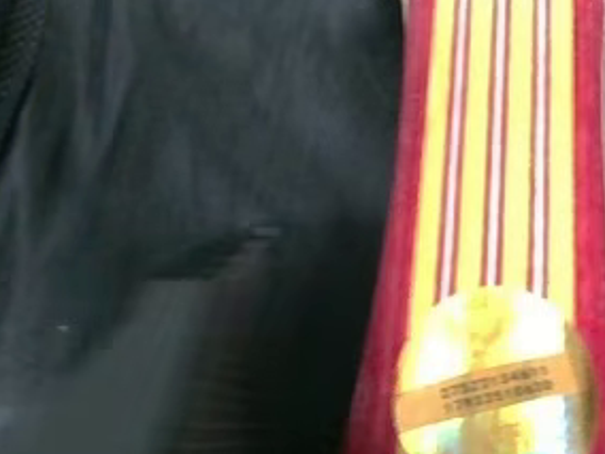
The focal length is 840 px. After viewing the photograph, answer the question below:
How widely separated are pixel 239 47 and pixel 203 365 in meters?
0.060

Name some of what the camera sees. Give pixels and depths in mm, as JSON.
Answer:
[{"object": "handle", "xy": [499, 263], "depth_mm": 89}, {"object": "case", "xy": [131, 158], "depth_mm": 121}]

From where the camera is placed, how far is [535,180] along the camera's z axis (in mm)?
93

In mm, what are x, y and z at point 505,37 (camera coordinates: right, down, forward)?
(25, -24, 101)

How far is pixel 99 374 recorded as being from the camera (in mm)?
72

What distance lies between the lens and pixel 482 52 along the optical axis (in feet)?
0.329

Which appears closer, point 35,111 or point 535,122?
point 535,122

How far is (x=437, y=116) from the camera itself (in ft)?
0.322

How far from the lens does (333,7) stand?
0.122 metres

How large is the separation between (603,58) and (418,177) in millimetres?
27

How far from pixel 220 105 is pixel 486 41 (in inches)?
1.58

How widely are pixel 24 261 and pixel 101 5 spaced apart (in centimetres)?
4.2

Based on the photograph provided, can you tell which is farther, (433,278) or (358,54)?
(358,54)

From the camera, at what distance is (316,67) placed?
0.119 m

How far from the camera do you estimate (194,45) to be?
0.409 ft

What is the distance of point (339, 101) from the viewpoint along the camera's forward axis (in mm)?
117

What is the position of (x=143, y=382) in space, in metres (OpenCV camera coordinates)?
(-0.013, 0.013, 0.071)
